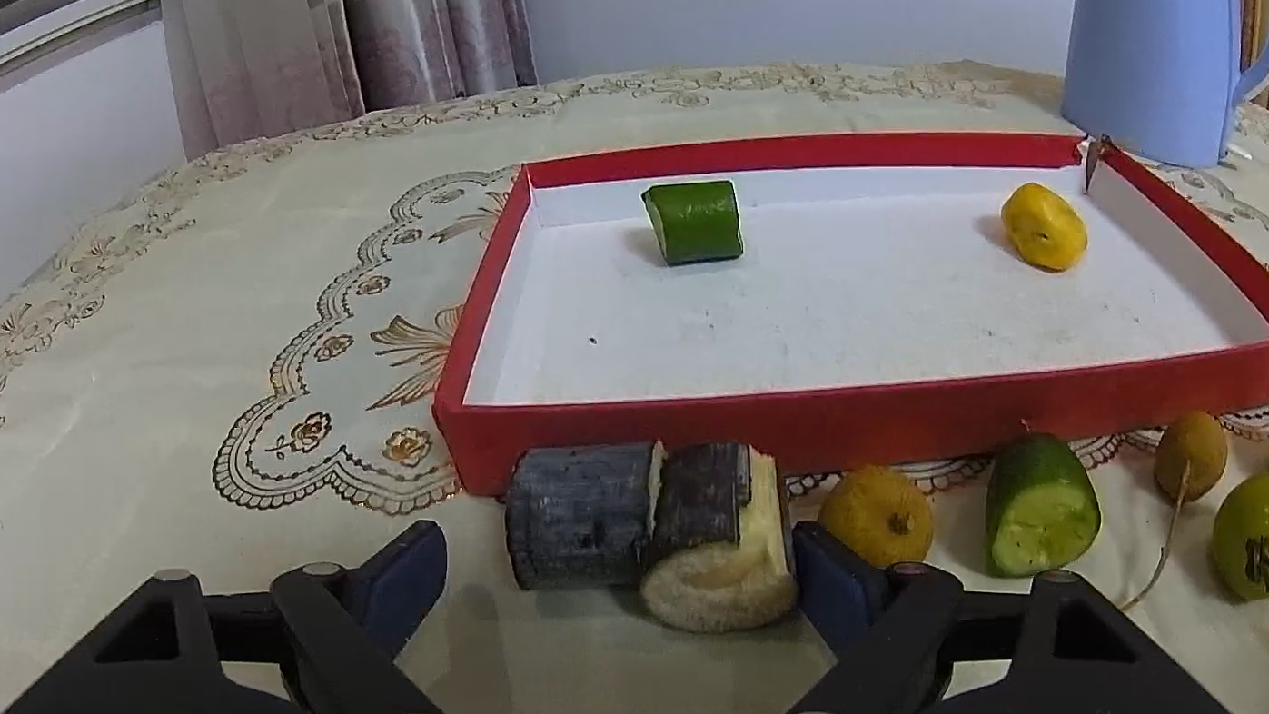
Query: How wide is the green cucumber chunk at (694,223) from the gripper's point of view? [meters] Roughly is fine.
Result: I'd put it at 0.03 m.
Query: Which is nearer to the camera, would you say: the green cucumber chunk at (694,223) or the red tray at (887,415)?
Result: The red tray.
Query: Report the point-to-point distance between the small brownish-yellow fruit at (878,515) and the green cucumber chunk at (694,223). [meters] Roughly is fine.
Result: The distance is about 0.15 m.
